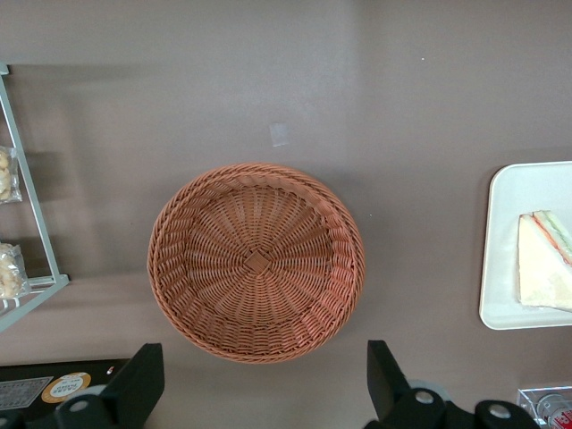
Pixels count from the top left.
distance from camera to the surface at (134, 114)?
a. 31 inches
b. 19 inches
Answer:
b
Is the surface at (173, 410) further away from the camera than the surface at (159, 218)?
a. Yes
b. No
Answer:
a
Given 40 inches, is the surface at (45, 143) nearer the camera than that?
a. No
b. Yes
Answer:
b
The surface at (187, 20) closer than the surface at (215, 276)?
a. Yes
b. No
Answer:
a
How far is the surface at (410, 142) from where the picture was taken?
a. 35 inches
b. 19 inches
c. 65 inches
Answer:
b
